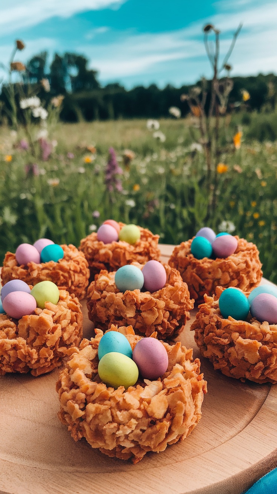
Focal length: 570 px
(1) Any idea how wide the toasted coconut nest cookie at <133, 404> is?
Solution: Something like 0.07 m.
